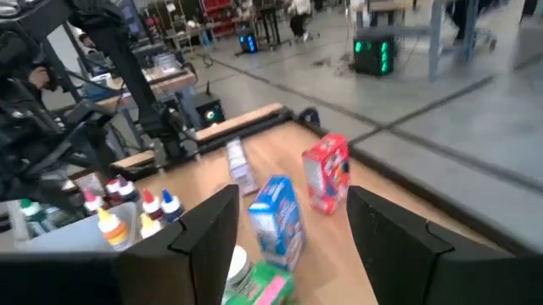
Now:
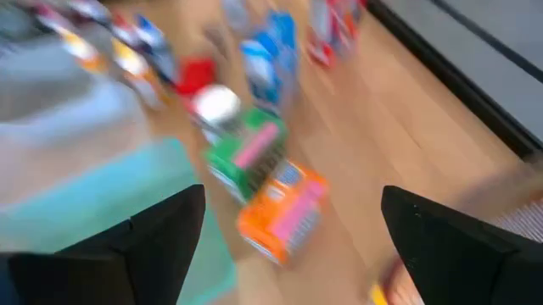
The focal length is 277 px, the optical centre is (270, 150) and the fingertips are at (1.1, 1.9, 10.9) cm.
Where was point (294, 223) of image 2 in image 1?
out of view
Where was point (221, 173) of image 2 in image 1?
out of view
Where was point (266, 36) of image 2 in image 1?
[269, 196]
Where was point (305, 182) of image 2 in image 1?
out of view
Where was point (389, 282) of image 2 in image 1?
out of view
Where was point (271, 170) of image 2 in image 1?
out of view
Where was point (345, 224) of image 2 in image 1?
out of view
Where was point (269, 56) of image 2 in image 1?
[273, 213]
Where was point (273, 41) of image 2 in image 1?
[275, 200]
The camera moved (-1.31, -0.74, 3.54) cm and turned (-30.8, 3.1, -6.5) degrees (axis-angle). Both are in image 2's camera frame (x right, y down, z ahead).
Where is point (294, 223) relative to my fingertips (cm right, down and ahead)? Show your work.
In image 1: out of view, so can't triangulate
Depth ~ 21.2 cm
Right of the camera = (x - centre x) * depth / focal length = (294 - 270) * 21.2 / 277 = 1.8 cm
Down from the camera = (y - centre y) * depth / focal length = (223 - 150) * 21.2 / 277 = 5.6 cm
From the fingertips = (right, down, depth) - fingertips = (1.8, 5.6, 21.2) - (1.1, 1.9, 10.9) = (0.7, 3.7, 10.3) cm
Between the fingers? no
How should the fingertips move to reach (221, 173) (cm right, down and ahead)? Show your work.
In image 1: out of view, so can't triangulate
Depth ~ 25.4 cm
Right of the camera = (x - centre x) * depth / focal length = (221 - 270) * 25.4 / 277 = -4.5 cm
Down from the camera = (y - centre y) * depth / focal length = (173 - 150) * 25.4 / 277 = 2.1 cm
From the fingertips = (right, down, depth) - fingertips = (-4.5, 2.1, 25.4) - (1.1, 1.9, 10.9) = (-5.6, 0.2, 14.5) cm
Between the fingers? no
